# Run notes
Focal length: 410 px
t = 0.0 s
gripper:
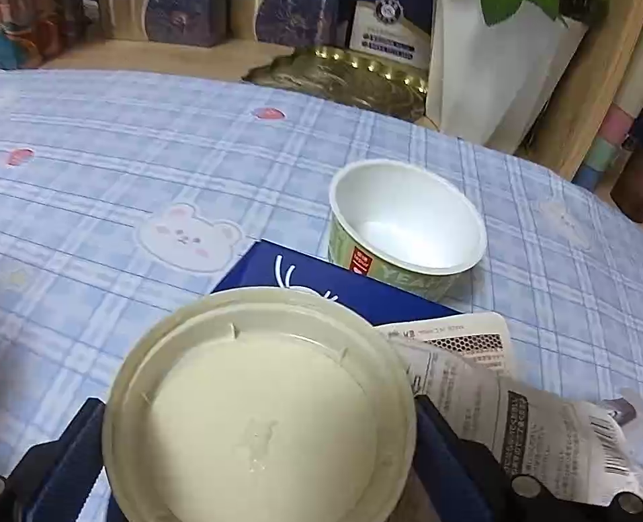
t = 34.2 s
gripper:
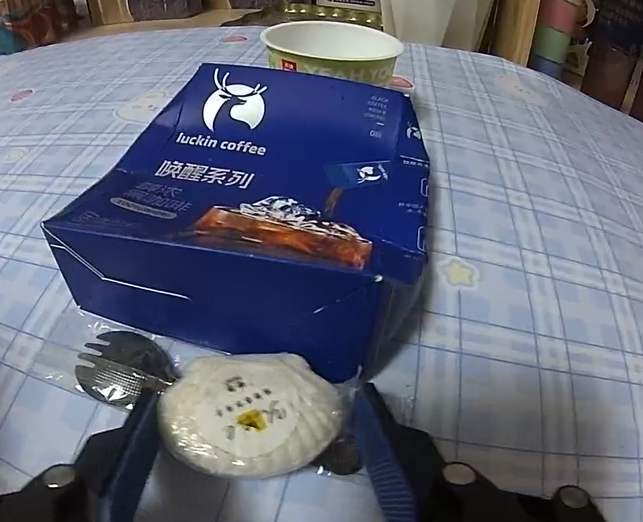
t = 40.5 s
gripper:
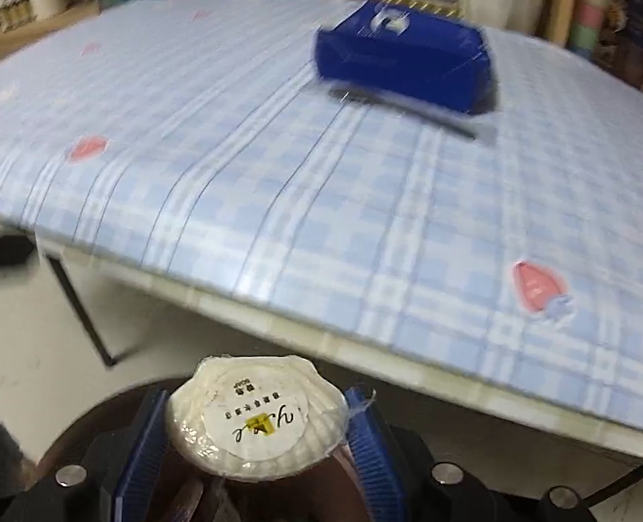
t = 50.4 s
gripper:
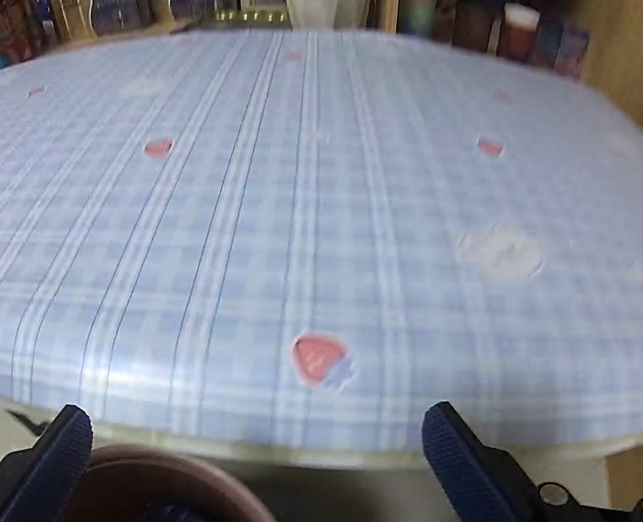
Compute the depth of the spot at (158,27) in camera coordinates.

710 mm

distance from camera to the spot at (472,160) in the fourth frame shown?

335 mm

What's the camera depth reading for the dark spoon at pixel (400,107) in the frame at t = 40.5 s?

266 mm

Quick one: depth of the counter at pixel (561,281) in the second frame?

174 mm

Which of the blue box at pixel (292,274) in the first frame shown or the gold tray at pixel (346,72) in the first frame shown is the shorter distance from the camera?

the blue box

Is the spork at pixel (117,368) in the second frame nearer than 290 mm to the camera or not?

yes

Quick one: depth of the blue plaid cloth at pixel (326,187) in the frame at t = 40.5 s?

196 mm

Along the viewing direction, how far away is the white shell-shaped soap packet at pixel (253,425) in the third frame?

104 mm

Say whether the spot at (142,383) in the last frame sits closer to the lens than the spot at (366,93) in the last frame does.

yes

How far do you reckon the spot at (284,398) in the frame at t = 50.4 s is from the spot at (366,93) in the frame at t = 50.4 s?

334 mm

